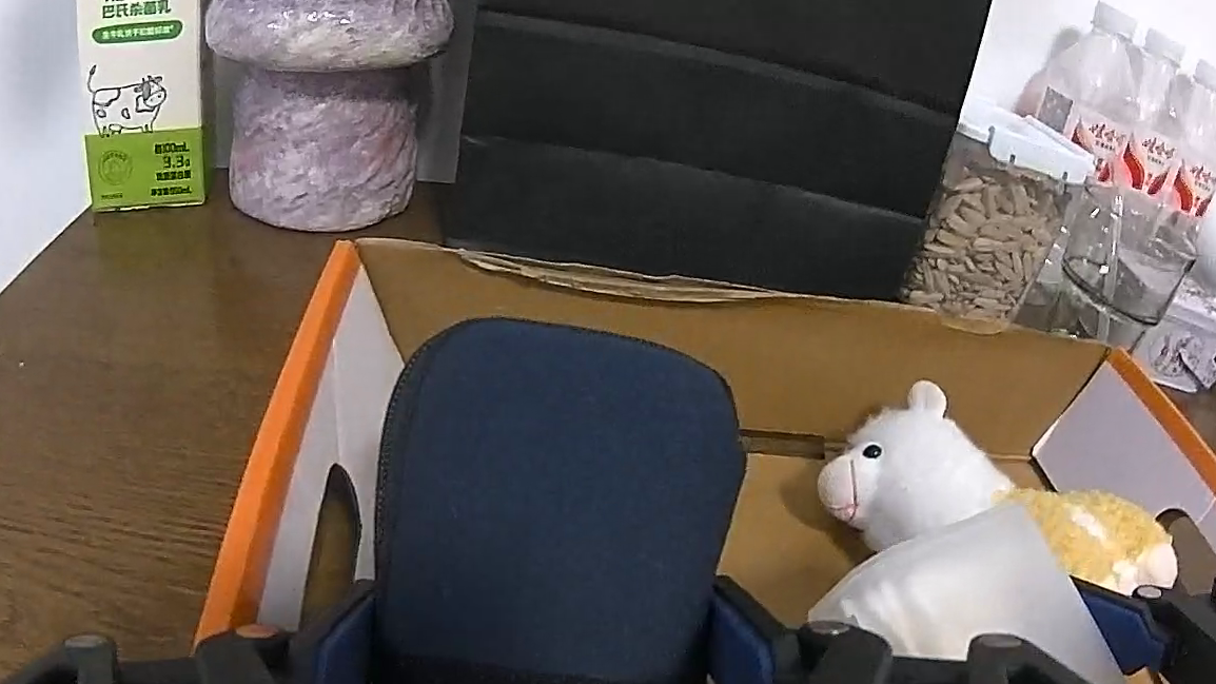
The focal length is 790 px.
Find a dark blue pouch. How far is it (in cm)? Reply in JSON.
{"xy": [557, 494], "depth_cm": 13.7}
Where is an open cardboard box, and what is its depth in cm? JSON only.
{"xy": [300, 412], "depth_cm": 18.3}
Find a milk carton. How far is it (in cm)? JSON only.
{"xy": [141, 21], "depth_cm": 34.7}
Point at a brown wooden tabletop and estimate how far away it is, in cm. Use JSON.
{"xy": [24, 454], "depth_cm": 24.9}
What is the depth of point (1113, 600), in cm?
15.1
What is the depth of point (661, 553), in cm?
13.5
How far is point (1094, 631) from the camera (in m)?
0.150
